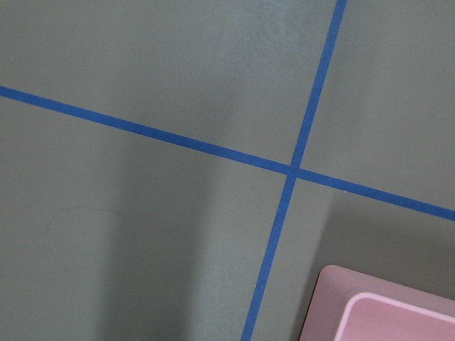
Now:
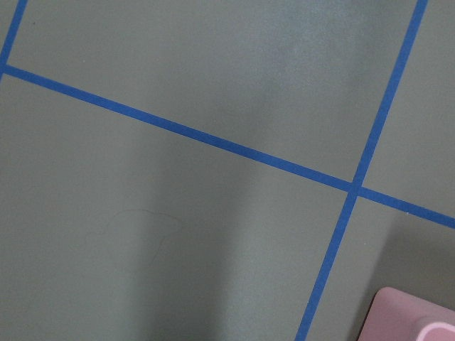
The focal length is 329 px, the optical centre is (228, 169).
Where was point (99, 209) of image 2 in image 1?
[39, 210]
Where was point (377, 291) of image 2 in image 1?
[321, 270]
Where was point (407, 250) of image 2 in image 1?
[347, 227]
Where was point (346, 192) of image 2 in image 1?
[285, 175]
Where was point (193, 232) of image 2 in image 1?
[137, 226]
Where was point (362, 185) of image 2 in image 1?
[300, 167]
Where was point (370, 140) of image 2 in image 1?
[305, 122]
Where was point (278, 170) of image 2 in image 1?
[217, 157]
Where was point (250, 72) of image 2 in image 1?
[183, 61]
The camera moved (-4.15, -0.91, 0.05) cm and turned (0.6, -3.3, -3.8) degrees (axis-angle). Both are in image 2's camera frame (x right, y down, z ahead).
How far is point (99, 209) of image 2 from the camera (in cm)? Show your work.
In image 1: (39, 210)
Lens distortion: small
Without the rotation = (39, 210) rotated by (-0.6, 3.3, 3.8) degrees = (61, 201)
Parallax in x = 61 - 99 = -38 px
Pixels from centre = 61 - 228 = -167 px
Depth = (focal length * move right - pixels from centre * move ahead) / parallax = (329 * (-4.15) - (-167) * 0.05) / (-38) = (-1365.35 - (-8.35)) / (-38) = -1357 / (-38) = 35.7 cm
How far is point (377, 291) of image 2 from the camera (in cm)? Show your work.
In image 1: (321, 270)
Lens distortion: small
Without the rotation = (321, 270) rotated by (-0.6, 3.3, 3.8) degrees = (335, 282)
Parallax in x = 335 - 377 = -42 px
Pixels from centre = 335 - 228 = 107 px
Depth = (focal length * move right - pixels from centre * move ahead) / parallax = (329 * (-4.15) - 107 * 0.05) / (-42) = (-1365.35 - 5.35) / (-42) = -1370.7 / (-42) = 32.6 cm
